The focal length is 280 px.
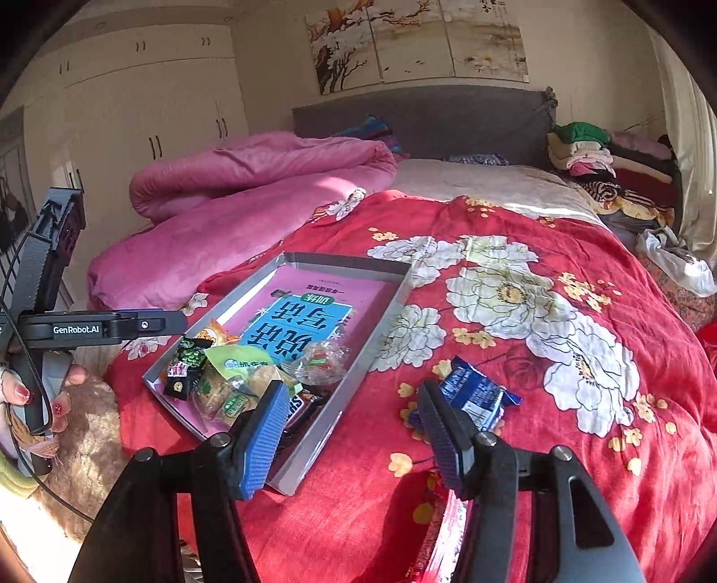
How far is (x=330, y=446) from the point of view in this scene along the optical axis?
204 mm

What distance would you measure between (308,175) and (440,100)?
1.517 m

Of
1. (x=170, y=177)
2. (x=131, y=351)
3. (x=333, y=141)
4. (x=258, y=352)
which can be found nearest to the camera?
(x=258, y=352)

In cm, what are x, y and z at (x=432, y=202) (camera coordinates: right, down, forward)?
(20.5, -29.3, 66.8)

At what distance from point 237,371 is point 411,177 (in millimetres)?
1143

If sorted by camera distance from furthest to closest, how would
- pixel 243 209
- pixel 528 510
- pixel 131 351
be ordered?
1. pixel 243 209
2. pixel 131 351
3. pixel 528 510

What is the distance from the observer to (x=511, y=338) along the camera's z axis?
24.3cm

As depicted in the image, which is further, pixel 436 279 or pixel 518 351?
pixel 436 279

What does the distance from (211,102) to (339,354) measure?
2.980 meters

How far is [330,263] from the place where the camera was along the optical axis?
0.414 m

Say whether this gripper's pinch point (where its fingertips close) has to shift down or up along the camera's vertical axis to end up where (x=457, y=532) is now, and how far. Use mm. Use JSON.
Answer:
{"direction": "down", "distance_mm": 94}

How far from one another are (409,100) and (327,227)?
178.2 centimetres

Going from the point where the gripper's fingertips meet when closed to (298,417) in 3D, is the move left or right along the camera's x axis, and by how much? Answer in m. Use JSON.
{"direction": "left", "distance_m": 0.047}

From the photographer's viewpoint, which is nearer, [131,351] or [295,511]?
[295,511]

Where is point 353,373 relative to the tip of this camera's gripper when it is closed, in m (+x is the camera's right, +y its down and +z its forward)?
(-0.002, 0.015, 0.105)

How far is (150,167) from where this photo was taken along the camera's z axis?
0.618 m

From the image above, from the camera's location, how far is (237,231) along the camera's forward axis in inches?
19.82

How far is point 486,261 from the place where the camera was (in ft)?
1.272

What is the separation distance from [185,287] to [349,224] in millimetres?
357

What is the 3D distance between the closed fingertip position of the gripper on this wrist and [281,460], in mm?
118

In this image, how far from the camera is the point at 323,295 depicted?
14.71 inches

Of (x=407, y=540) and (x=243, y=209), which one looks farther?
(x=243, y=209)

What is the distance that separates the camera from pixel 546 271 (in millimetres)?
342

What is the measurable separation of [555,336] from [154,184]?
3.393 feet

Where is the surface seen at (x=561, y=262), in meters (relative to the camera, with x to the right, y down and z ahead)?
(0.344, -0.086, 0.359)

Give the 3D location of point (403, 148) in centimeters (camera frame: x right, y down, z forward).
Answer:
(35.9, -124.6, 178.2)

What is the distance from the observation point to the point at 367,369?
10.46 inches
